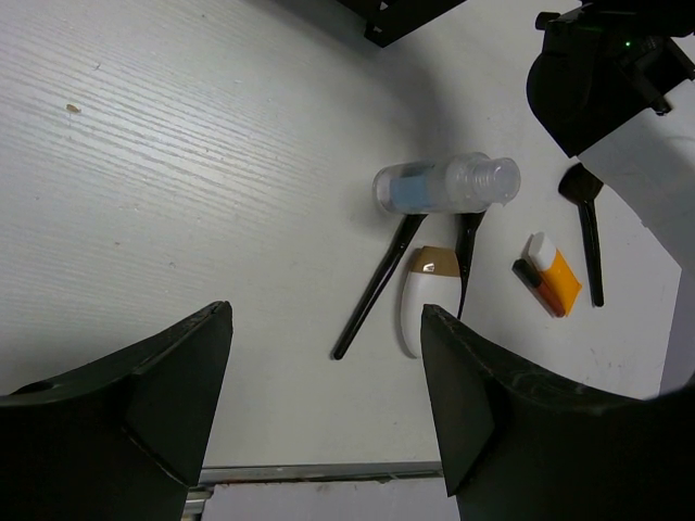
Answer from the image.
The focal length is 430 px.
From fingertips to the thin black brush at (380, 284), what's the distance?

It's 0.209 m.

How long is a straight line from the fingertips to the orange white-capped tube at (556, 275)?

Roughly 0.406 m.

